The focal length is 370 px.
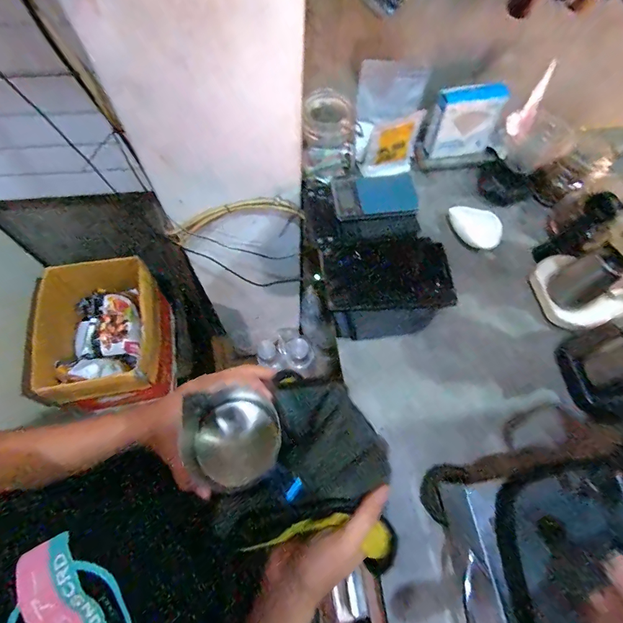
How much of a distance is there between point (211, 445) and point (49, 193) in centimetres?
73.0

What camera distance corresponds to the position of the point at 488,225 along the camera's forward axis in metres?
0.634

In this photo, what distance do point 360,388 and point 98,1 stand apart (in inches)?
22.03

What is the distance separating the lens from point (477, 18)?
0.551m

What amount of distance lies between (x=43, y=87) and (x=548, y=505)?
88.8cm

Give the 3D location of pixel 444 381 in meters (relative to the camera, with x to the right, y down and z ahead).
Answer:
(0.201, 0.106, 0.552)

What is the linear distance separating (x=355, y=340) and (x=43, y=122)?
25.77 inches

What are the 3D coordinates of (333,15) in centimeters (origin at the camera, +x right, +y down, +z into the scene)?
(3.2, -42.5, 52.5)

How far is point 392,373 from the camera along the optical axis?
558 mm

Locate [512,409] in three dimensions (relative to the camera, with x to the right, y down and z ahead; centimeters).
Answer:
(29.9, 14.5, 54.3)

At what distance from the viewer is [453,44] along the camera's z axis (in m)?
0.581

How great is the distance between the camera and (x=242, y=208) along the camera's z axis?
688mm

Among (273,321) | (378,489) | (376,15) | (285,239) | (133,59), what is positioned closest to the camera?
(378,489)

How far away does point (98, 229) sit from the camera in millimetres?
881

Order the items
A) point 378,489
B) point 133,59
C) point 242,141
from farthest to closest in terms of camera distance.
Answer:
point 242,141 → point 133,59 → point 378,489

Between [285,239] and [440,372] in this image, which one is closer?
[440,372]

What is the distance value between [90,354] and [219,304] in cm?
33.8

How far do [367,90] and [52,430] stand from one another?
67.6 cm

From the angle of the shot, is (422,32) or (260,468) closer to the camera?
(260,468)

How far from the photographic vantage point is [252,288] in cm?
103.1

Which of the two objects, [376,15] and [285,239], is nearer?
[376,15]

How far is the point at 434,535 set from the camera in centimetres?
46.0

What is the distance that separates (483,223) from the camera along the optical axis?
0.635 metres
